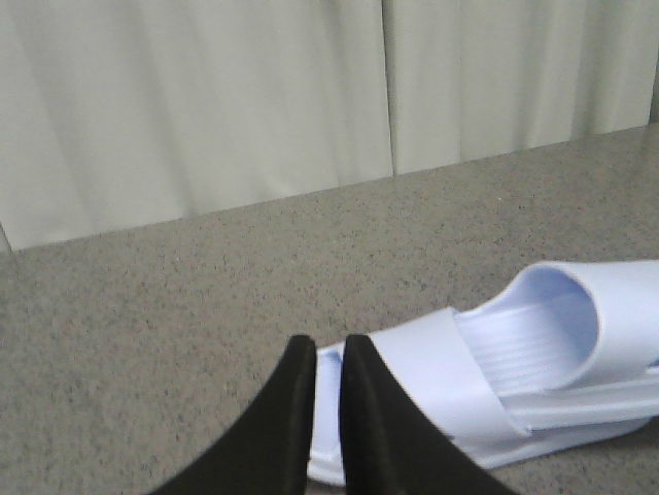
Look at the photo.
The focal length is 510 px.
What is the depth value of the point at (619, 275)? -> 288 mm.
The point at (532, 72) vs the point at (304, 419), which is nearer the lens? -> The point at (304, 419).
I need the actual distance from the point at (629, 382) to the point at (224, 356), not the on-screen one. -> 263 mm.
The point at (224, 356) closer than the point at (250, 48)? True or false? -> True.
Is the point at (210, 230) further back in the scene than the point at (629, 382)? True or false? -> True.
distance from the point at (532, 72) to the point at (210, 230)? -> 431 mm.
